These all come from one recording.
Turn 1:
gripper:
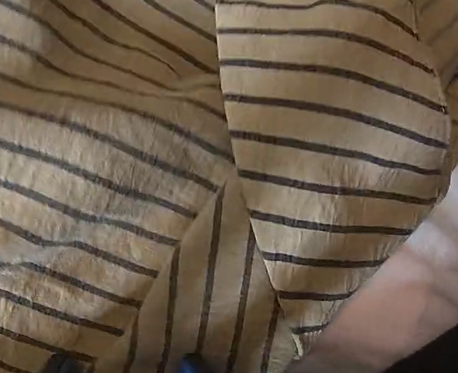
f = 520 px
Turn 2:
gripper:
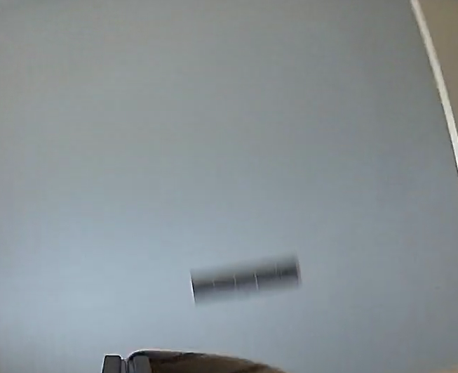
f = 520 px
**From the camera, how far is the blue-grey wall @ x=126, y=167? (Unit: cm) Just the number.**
203.6

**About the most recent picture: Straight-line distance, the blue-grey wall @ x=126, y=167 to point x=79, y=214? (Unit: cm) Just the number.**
26.3

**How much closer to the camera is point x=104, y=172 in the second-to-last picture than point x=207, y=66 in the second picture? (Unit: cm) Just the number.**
200.6

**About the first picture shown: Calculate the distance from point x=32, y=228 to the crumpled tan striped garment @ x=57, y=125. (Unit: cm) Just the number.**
3.1

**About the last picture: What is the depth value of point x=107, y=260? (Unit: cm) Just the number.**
196.6

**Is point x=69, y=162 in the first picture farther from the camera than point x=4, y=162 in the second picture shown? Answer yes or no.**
no

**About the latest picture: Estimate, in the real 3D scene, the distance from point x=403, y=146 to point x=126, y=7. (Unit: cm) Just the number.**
133.0

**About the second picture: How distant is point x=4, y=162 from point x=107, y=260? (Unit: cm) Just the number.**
58.3

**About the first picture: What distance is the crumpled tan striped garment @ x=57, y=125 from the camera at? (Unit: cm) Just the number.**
14.8

